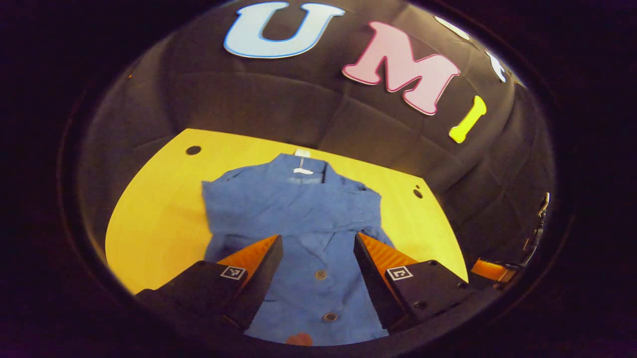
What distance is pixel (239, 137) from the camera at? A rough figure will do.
Pixel (239, 137) sits about 520 millimetres away.
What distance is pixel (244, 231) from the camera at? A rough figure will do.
Pixel (244, 231) sits about 248 millimetres away.
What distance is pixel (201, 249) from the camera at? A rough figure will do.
Pixel (201, 249) sits about 204 millimetres away.
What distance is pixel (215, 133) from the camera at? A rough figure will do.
Pixel (215, 133) sits about 498 millimetres away.
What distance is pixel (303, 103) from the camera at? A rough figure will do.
Pixel (303, 103) sits about 429 millimetres away.
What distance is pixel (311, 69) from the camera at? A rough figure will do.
Pixel (311, 69) sits about 336 millimetres away.
